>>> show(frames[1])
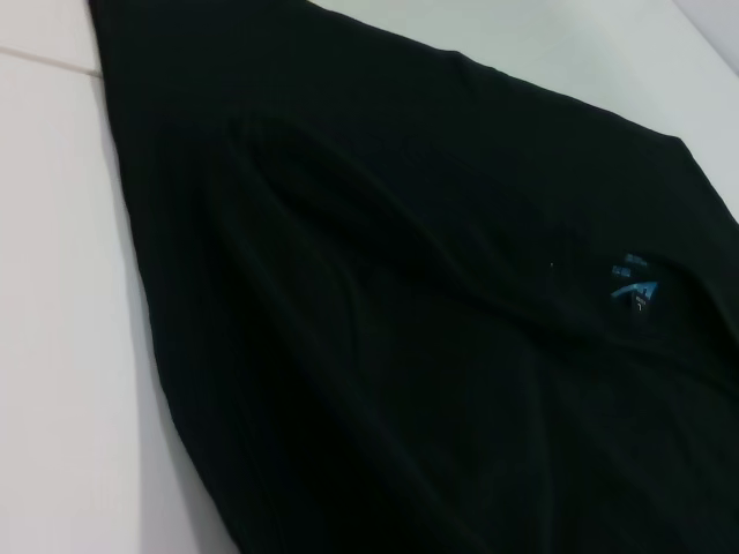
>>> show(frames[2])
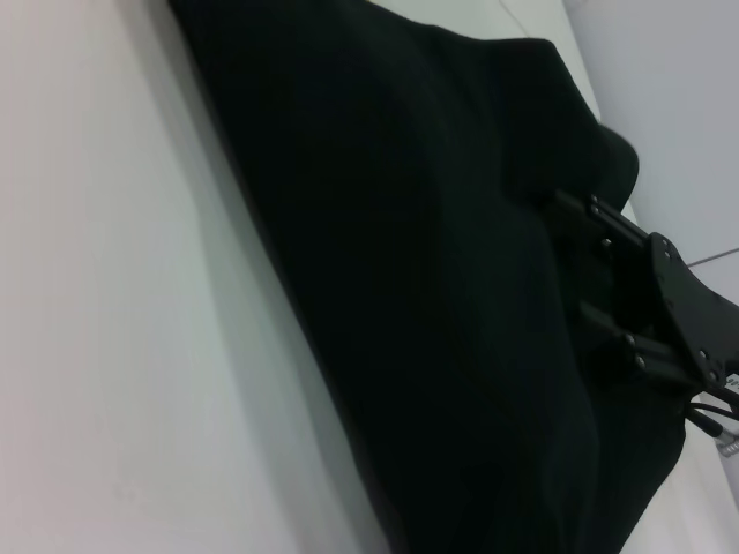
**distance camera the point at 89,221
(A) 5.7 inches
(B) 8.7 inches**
(A)

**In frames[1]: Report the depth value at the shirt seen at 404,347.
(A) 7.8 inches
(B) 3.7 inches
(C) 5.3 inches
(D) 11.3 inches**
(D)

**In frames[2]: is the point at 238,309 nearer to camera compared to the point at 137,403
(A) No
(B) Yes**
(A)

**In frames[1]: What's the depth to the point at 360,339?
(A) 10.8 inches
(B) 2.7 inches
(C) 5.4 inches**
(A)

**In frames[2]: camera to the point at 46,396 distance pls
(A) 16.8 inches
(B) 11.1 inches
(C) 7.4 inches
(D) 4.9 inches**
(D)

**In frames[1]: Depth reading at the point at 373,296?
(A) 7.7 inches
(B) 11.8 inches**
(B)

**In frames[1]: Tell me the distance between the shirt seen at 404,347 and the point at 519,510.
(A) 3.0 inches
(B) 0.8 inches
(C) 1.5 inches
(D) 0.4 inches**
(A)

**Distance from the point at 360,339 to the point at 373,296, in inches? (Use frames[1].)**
1.2 inches

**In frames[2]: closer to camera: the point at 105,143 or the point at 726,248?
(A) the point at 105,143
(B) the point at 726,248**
(A)

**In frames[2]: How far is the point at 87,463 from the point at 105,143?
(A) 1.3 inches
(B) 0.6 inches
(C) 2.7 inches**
(C)

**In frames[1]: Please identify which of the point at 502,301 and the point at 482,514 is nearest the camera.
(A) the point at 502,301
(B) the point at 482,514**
(B)

